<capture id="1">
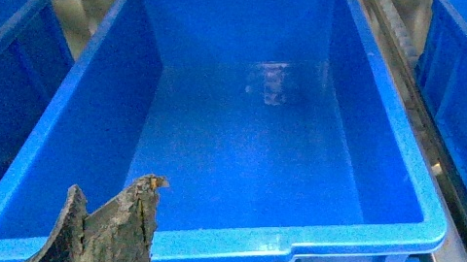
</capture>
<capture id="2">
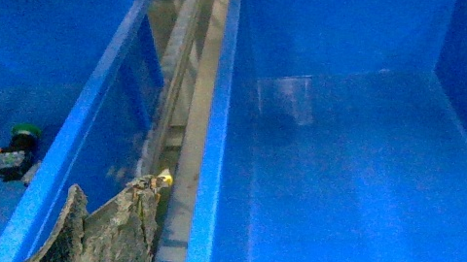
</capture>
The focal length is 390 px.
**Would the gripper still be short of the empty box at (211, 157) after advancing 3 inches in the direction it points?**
yes

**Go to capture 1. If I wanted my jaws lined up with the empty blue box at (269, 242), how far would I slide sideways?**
Just about 0.9 inches to the left.

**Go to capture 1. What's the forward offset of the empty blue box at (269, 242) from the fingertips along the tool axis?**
Around 4.4 inches forward.

